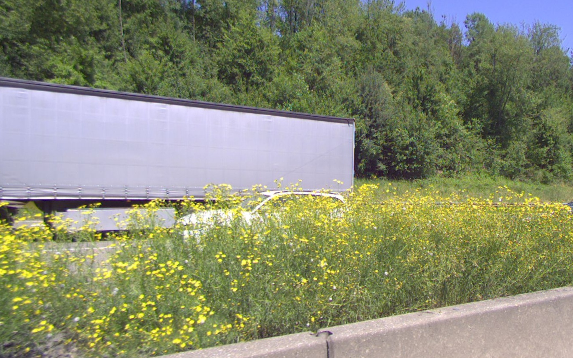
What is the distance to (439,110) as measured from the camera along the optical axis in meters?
41.8

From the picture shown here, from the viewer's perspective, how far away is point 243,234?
2391 millimetres

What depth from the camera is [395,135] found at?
35167 mm

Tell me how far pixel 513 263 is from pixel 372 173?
13565 millimetres

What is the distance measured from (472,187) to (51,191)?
1324 inches

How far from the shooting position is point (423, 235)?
2.74 metres

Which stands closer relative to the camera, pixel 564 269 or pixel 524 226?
pixel 564 269

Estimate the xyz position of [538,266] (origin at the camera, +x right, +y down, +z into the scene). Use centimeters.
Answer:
(179, 59, 285)

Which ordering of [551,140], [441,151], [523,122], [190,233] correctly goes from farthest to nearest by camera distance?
[551,140]
[523,122]
[441,151]
[190,233]

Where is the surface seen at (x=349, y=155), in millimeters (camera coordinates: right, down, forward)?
(2350, -834, 15674)

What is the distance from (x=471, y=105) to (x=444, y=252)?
217 feet

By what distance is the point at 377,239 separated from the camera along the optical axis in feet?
9.86

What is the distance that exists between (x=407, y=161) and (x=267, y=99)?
1290cm

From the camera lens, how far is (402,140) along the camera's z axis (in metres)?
35.1

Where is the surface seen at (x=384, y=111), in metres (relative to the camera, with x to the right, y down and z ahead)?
(8.29, -5.42, 35.02)

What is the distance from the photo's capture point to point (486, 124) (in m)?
49.6

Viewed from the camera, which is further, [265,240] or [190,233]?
[190,233]

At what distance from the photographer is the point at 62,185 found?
11.6 meters

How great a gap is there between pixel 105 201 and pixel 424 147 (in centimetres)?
2956

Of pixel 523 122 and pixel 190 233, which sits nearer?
pixel 190 233

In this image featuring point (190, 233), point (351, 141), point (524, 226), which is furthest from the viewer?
point (351, 141)

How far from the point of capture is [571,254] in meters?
2.97

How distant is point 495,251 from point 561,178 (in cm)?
5688
